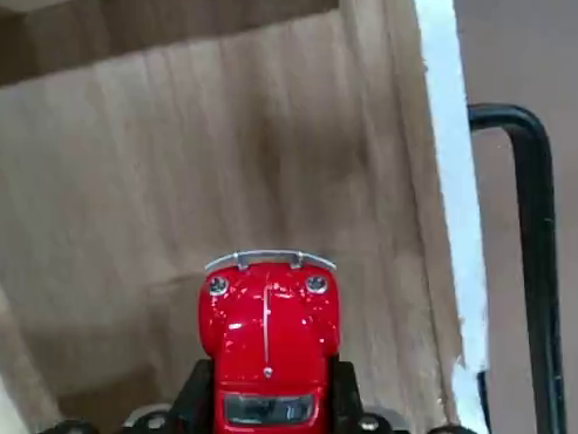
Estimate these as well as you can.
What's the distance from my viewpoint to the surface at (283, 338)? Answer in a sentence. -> It's roughly 13 centimeters from the lens.
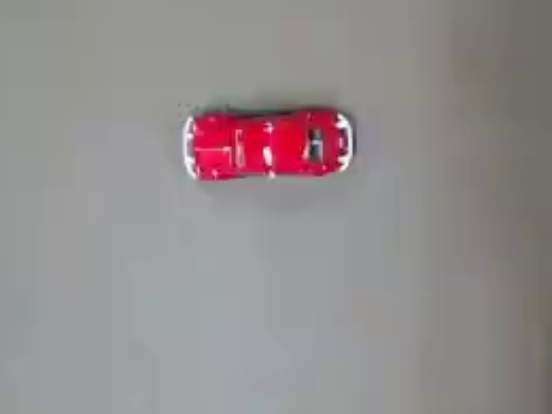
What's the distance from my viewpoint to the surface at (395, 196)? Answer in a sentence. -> It's roughly 59 centimeters from the lens.
